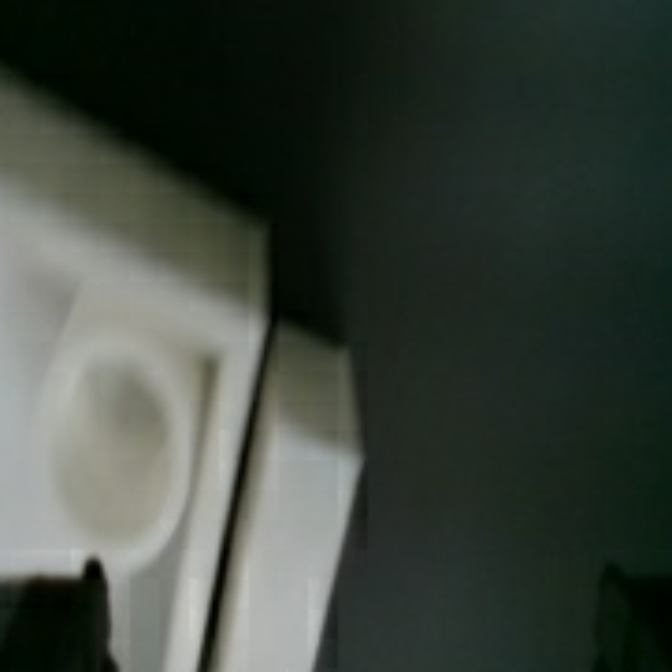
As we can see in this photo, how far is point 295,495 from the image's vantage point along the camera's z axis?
142mm

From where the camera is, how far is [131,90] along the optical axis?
0.455 feet

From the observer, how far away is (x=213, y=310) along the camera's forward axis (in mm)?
133

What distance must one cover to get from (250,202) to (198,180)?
0.044 ft

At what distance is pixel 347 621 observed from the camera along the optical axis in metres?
0.19

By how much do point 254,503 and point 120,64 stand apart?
0.07 metres

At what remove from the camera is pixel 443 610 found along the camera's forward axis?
0.637 feet

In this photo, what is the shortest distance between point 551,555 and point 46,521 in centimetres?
15.4

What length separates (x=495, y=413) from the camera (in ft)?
0.57

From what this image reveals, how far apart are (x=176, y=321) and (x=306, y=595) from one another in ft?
0.17

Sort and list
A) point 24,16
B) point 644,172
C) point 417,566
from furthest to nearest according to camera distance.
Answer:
point 417,566 → point 644,172 → point 24,16

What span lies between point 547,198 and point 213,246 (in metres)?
0.09

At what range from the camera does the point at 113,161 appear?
5.53 inches

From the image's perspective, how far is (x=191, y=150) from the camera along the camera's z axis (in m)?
0.14

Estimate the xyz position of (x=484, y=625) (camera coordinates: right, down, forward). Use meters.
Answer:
(0.049, 0.054, 0.198)

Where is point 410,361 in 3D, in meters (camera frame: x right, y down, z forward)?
(0.021, 0.004, 0.167)

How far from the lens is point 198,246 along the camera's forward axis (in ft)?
0.46

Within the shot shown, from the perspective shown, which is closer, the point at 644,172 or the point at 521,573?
the point at 644,172

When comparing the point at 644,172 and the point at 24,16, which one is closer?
the point at 24,16

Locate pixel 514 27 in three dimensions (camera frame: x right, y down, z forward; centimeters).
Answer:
(4.4, -4.2, 14.4)

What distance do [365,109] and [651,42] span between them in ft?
0.24

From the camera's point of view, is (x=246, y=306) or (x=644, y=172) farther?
(x=644, y=172)

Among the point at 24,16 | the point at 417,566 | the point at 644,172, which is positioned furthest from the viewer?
the point at 417,566
